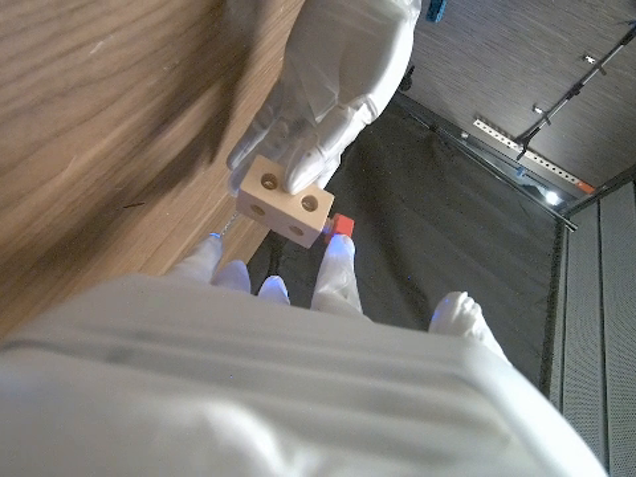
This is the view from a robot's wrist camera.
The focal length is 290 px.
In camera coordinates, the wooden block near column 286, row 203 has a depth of 0.20 meters.
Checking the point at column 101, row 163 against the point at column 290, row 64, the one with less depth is the point at column 101, row 163.
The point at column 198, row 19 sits 0.20 meters from the camera.
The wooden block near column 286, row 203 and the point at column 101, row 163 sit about 0.12 meters from each other.
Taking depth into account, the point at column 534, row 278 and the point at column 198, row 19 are 1.08 meters apart.
